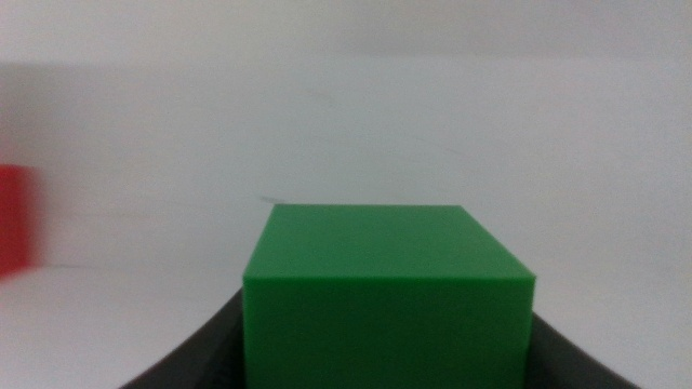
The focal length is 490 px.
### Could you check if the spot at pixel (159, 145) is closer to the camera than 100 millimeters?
nope

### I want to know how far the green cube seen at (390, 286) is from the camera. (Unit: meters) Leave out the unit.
0.101

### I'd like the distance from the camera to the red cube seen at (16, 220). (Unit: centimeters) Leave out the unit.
24.8

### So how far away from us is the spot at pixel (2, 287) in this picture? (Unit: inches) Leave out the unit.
10.1

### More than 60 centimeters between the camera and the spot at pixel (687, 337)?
nope

